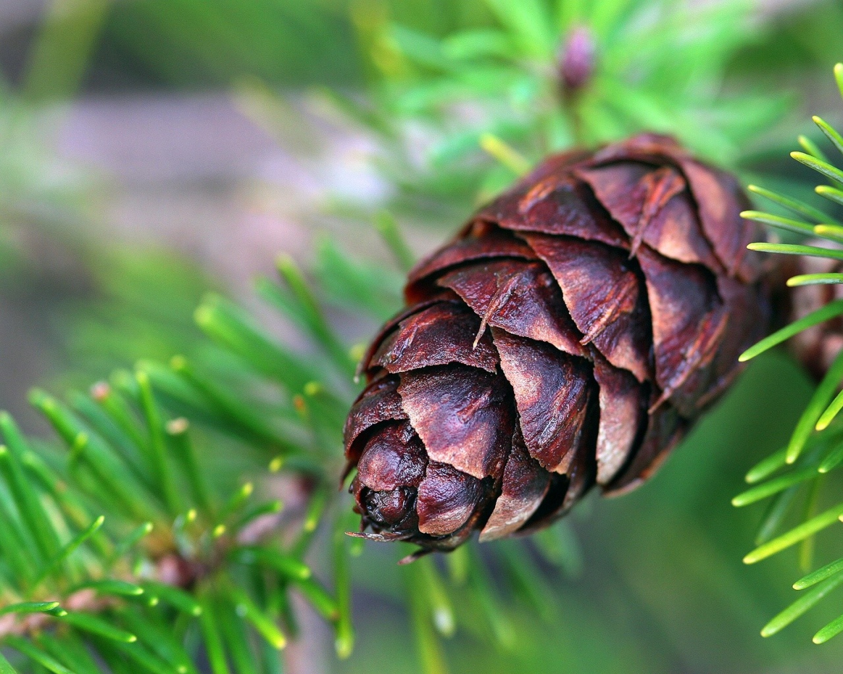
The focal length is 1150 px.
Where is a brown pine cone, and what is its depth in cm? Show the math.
Position in the image: (554, 347)
Edges: (361, 529), (732, 179)
Apparent span = √((732 - 361)² + (529 - 179)²) = 510 px
Physical span ≈ 3.2 cm
Distance from the camera = focal length × physical span / apparent span = 1150 × 3.2 / 510 = 7.2 cm
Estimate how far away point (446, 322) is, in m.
0.070
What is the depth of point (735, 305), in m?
0.078
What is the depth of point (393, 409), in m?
0.068
